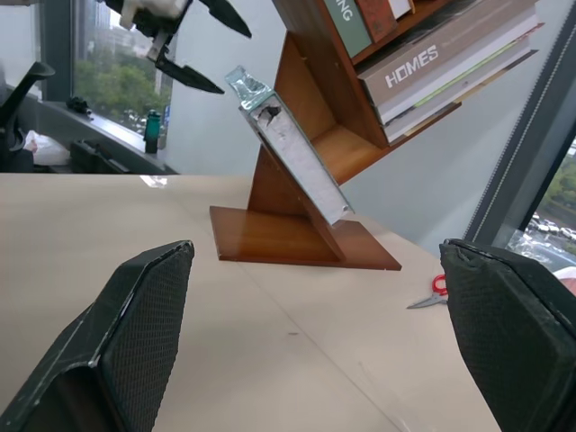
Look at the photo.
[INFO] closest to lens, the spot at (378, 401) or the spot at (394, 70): spot at (378, 401)
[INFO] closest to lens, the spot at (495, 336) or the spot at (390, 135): spot at (495, 336)
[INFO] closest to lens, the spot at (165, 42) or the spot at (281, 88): spot at (165, 42)
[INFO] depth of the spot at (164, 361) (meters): 0.078
